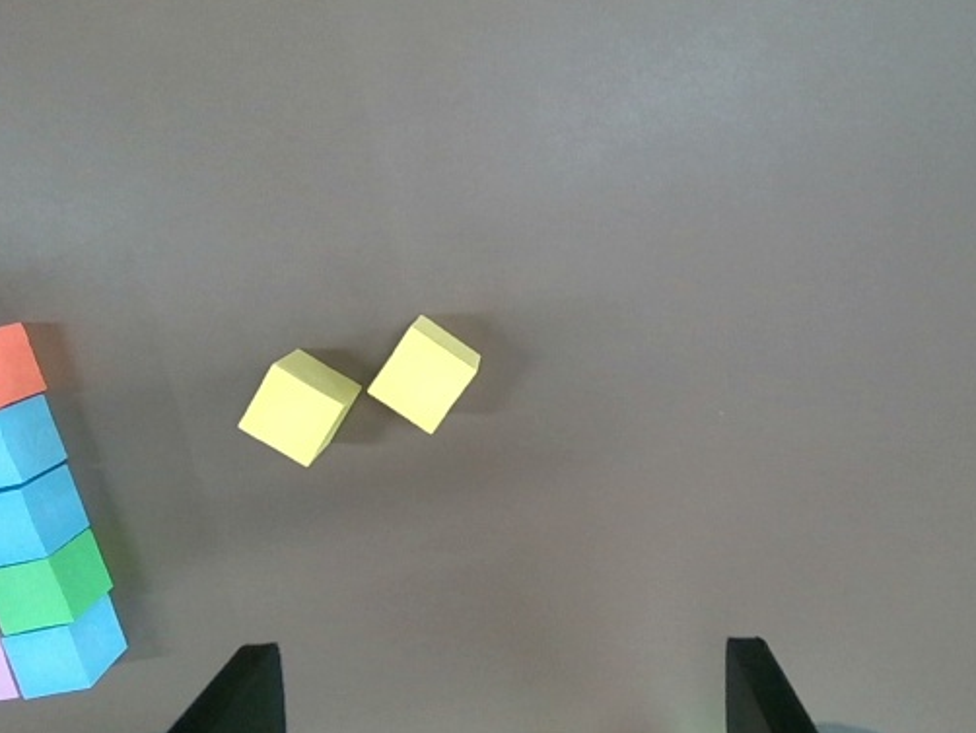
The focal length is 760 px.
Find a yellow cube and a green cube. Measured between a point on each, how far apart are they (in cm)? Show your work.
Yellow cube: pixel (298, 411), depth: about 57.7 cm
Green cube: pixel (47, 592), depth: about 61.3 cm
Difference in the image plane: about 26.7 cm
Depth difference = 61.3 - 57.7 = 3.6 cm
Total distance = sqrt(difference in the image plane^2 + depth difference^2) = sqrt(26.7^2 + 3.6^2) = 26.9 cm
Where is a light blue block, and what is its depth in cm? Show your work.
Pixel: (16, 523)
Opposite edges: (11, 488), (35, 559)
Size in the image = sqrt((35 - 11)^2 + (559 - 488)^2) = 75 px
Actual size: about 6.2 cm
Depth = focal length * actual size / size in the image = 760 * 6.2 / 75 = 62.8 cm
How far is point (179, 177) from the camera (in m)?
0.594
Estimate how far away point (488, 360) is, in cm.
63.1
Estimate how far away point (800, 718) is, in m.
0.118
